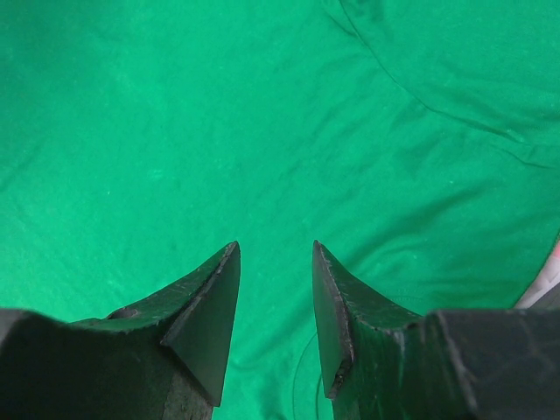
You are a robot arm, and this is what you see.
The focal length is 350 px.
The approach-axis offset between the TCP and the green cloth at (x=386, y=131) is 122 mm.
Measured sideways from the fingers, the position of the green cloth is 77 mm to the right.
